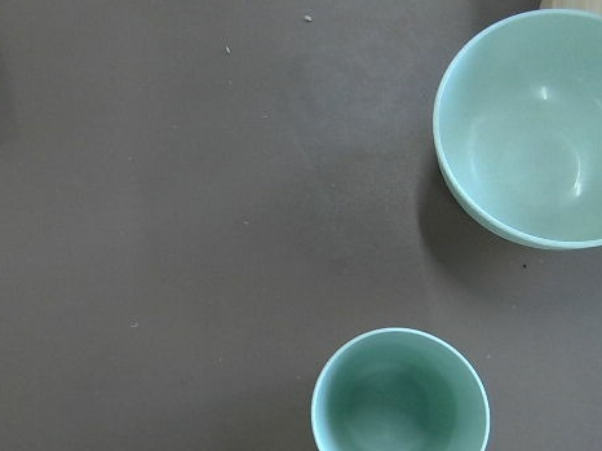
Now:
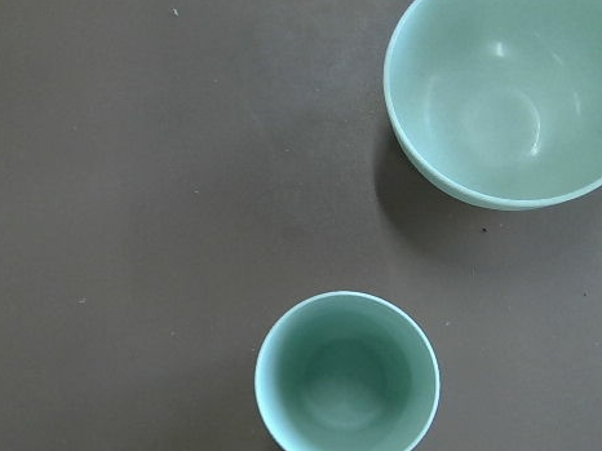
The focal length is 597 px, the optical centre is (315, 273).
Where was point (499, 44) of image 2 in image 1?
[542, 88]
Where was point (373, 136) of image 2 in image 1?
[417, 172]
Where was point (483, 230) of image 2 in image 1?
[524, 266]
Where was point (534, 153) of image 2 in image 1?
[575, 194]
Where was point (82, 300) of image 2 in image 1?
[133, 325]
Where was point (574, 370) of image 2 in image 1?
out of view
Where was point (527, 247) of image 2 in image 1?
[567, 284]
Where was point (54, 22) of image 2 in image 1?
[112, 57]
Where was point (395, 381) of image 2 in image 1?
[439, 413]
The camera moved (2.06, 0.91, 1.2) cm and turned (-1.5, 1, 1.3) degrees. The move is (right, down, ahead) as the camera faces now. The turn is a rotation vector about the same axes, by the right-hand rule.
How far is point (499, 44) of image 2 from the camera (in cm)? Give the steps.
Match in image 1: (542, 88)
Lens distortion: small
With the camera's turn undone = (542, 88) rotated by (1.5, -1, -1.3) degrees = (528, 67)
Shift in x = 528 - 499 = 29 px
Pixels from centre = 528 - 315 = 213 px
Depth = (focal length × move right - pixels from centre × move ahead) / shift = (597 × 2.06 - 213 × 1.2) / 29 = (1229.82 - 255.6) / 29 = 974.22 / 29 = 33.6 cm
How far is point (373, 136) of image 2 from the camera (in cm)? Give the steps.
Match in image 1: (417, 172)
Lens distortion: small
With the camera's turn undone = (417, 172) rotated by (1.5, -1, -1.3) degrees = (404, 154)
Shift in x = 404 - 373 = 31 px
Pixels from centre = 404 - 315 = 89 px
Depth = (focal length × move right - pixels from centre × move ahead) / shift = (597 × 2.06 - 89 × 1.2) / 31 = (1229.82 - 106.8) / 31 = 1123.02 / 31 = 36.2 cm
